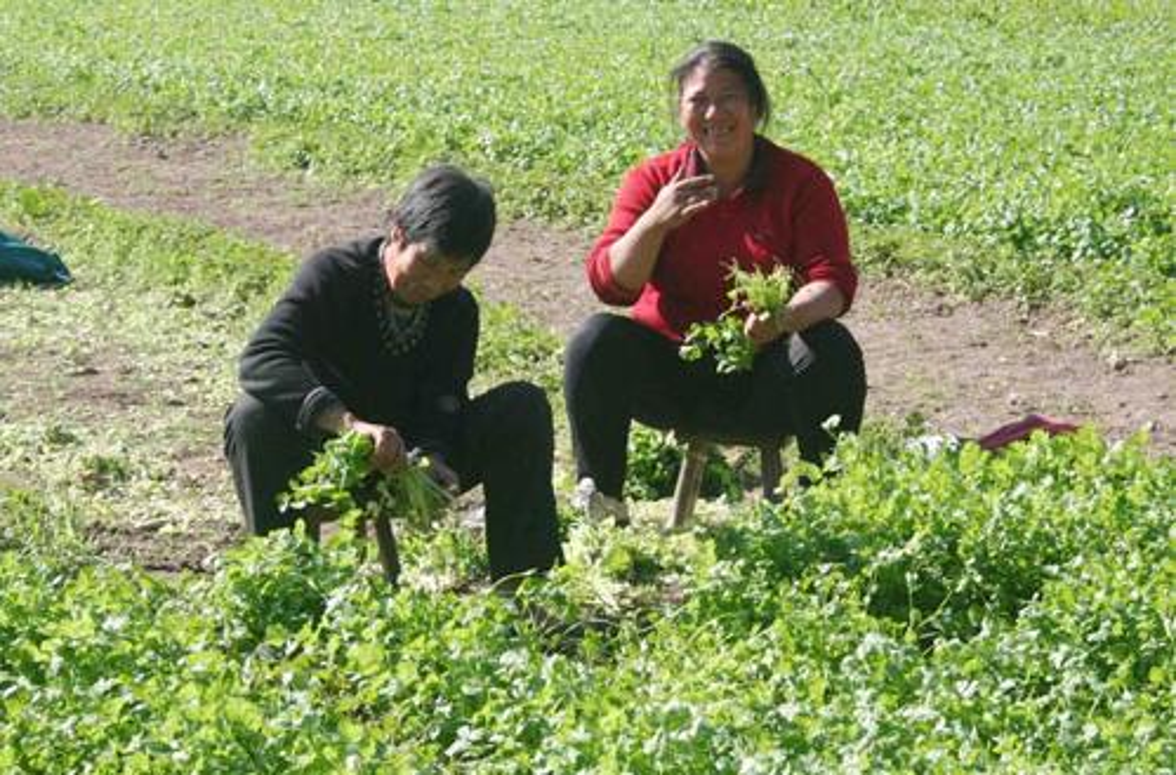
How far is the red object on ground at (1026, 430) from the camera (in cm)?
1198.7
